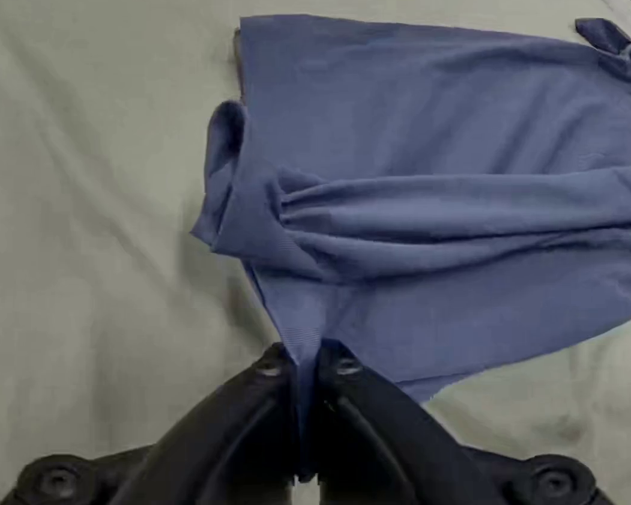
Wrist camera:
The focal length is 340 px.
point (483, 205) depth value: 17.4 centimetres
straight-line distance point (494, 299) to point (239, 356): 13.2 centimetres
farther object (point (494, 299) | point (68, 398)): point (494, 299)
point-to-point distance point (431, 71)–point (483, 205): 12.7 centimetres
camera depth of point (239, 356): 15.1 centimetres
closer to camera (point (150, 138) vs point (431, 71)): point (150, 138)
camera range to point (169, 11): 24.2 centimetres
